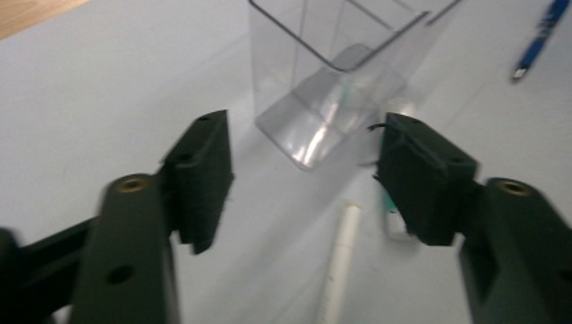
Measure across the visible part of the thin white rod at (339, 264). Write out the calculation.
True size ≈ 1.3 cm
Endpoints: (328, 262), (350, 266)
Size in pixels = √((350 − 328)² + (266 − 262)²) = 22 px
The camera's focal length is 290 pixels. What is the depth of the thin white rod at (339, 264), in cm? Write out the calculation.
Depth = focal length × true size / size in pixels = 290 × 1.3 / 22 = 17.1 cm
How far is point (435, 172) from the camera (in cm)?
7.8
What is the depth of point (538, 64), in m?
0.264
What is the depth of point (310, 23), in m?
0.169
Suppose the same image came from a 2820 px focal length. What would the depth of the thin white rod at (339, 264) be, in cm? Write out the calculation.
Depth = focal length × true size / size in pixels = 2820 × 1.3 / 22 = 166.6 cm
